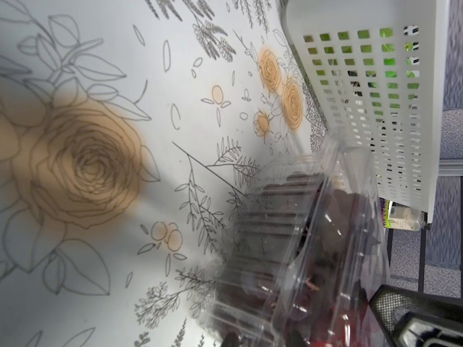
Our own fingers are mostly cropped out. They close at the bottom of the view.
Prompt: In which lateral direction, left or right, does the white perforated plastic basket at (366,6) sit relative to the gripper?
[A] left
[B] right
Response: B

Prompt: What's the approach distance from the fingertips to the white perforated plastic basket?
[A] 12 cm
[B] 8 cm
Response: A

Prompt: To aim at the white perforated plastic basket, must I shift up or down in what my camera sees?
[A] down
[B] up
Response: B

